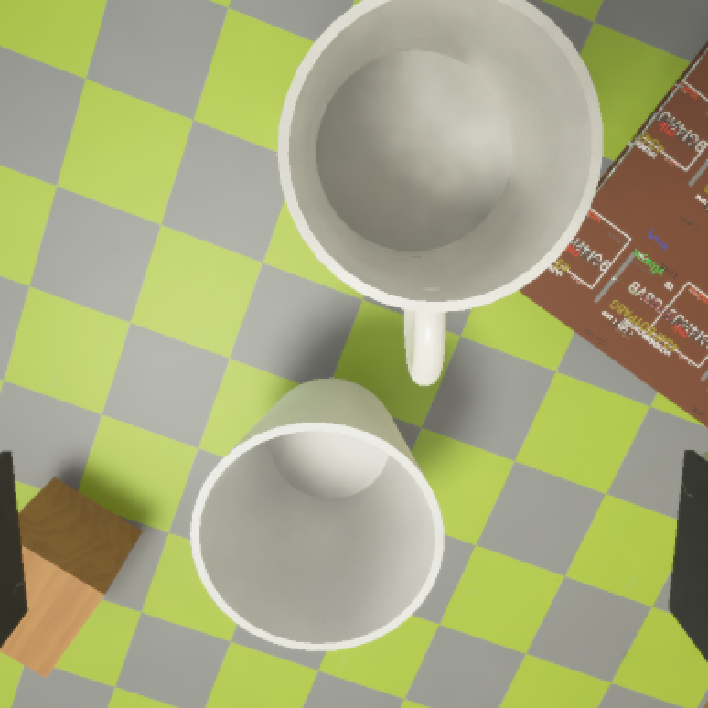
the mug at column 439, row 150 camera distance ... 28.8 cm
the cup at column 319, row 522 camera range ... 31.9 cm
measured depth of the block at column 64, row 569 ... 29.6 cm
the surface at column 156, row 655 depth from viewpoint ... 36.7 cm
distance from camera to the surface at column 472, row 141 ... 28.7 cm
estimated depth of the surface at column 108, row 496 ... 34.1 cm
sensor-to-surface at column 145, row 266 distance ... 30.9 cm
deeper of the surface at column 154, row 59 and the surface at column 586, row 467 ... the surface at column 586, row 467
